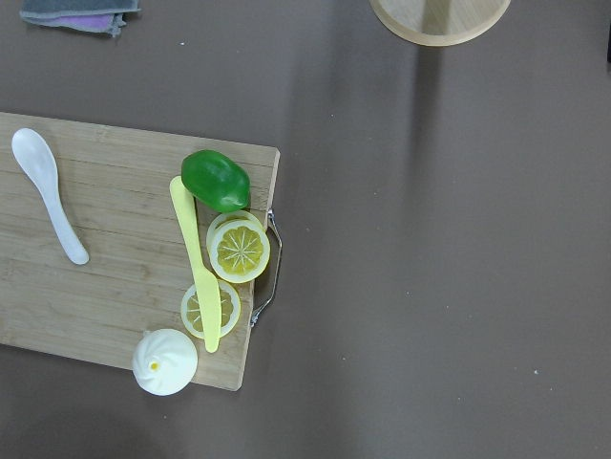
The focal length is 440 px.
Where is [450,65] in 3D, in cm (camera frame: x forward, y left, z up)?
(44.3, -14.4, 16.3)

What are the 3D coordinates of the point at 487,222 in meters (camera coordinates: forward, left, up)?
(0.424, -0.173, 0.006)

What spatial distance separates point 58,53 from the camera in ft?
1.604

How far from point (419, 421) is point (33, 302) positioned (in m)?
0.398

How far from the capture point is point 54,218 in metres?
0.434

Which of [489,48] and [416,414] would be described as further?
[489,48]

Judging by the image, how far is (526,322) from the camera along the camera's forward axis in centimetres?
41.1

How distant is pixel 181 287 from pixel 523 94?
1.262 feet

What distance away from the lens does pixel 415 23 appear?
44.0 centimetres

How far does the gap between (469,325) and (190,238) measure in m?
0.278

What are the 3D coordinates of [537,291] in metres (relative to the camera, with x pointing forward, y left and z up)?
(0.413, -0.216, -0.059)

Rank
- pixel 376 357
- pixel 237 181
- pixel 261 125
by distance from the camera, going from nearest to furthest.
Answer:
pixel 237 181, pixel 376 357, pixel 261 125

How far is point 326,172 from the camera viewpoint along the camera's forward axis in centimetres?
44.4

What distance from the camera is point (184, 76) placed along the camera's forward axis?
47.1cm

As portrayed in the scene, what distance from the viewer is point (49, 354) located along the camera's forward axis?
0.454 meters

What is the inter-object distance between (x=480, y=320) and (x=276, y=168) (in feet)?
0.803

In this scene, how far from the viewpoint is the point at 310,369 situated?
0.427 meters

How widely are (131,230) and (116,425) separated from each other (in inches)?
7.64

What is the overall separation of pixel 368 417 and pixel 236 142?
301 mm

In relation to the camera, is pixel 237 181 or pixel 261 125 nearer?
pixel 237 181

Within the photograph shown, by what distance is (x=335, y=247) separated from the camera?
1.430 feet

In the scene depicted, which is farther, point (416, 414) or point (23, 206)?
point (23, 206)

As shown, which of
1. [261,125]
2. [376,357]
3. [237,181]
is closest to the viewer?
[237,181]
